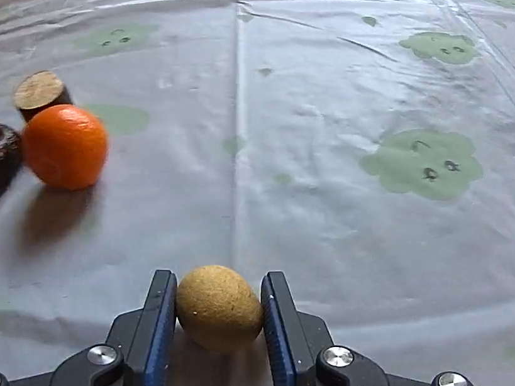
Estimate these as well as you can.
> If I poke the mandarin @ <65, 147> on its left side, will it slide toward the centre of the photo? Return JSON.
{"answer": "yes"}
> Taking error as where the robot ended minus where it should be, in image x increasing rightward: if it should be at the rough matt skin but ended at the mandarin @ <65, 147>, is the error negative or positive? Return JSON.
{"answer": "negative"}
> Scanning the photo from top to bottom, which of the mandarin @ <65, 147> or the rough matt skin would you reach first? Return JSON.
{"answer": "the mandarin"}
